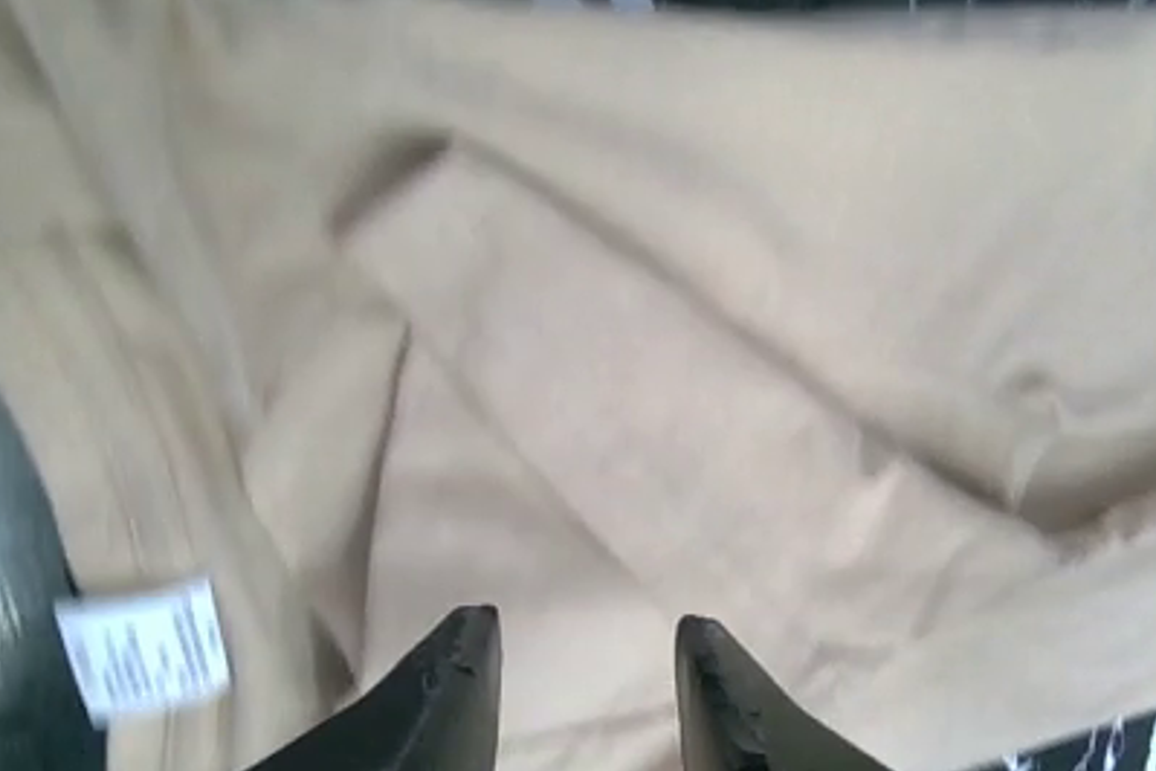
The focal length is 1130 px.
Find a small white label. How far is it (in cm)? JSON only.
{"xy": [143, 650], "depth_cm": 24.4}
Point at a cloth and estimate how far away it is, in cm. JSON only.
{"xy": [1044, 366], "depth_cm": 31.1}
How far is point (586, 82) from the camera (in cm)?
23.5
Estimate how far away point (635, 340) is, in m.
0.257
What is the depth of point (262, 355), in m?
0.231
